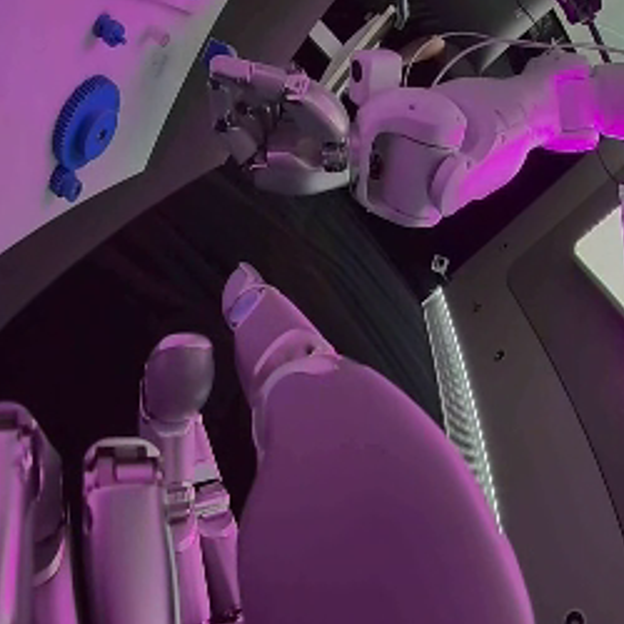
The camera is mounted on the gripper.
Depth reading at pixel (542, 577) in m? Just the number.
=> 1.11
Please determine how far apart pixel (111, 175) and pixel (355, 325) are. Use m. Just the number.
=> 1.61
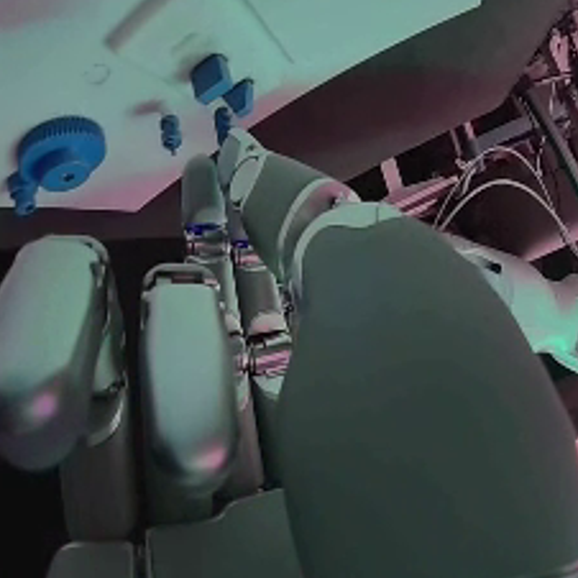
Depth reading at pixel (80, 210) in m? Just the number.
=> 0.32
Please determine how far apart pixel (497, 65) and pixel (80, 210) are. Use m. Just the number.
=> 0.52
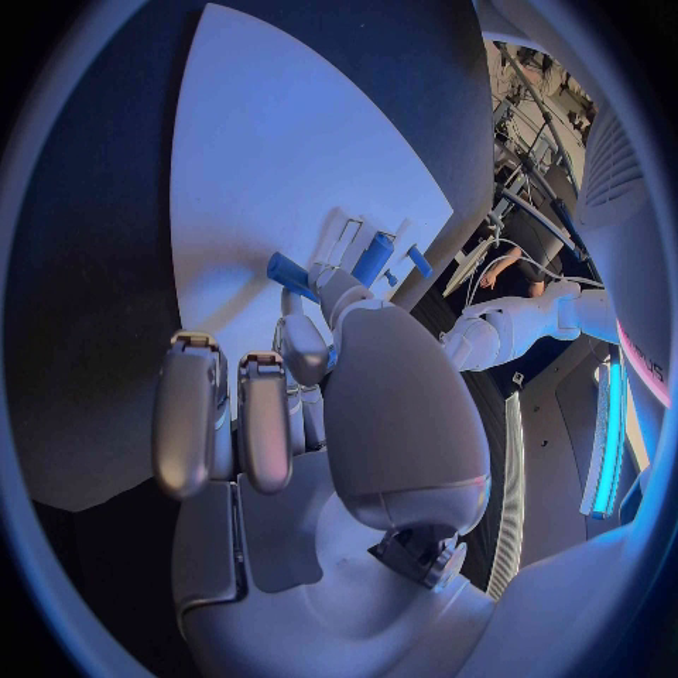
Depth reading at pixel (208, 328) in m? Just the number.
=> 0.13
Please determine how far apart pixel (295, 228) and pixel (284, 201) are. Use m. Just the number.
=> 0.02
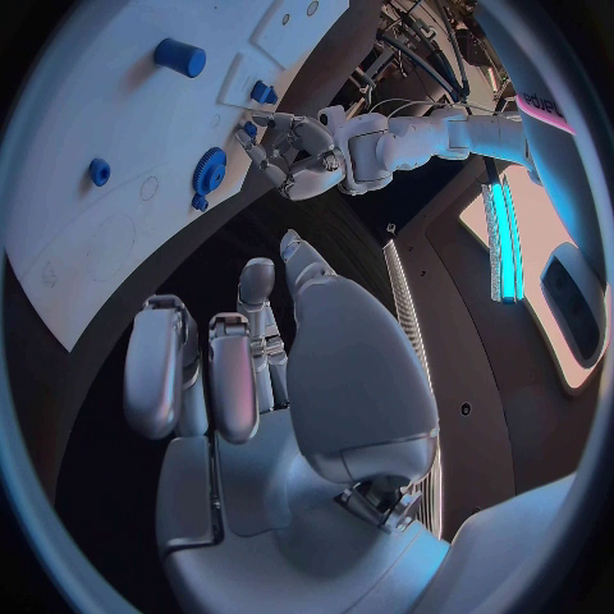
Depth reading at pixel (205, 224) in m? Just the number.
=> 0.31
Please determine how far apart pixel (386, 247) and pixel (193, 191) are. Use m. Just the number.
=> 3.16
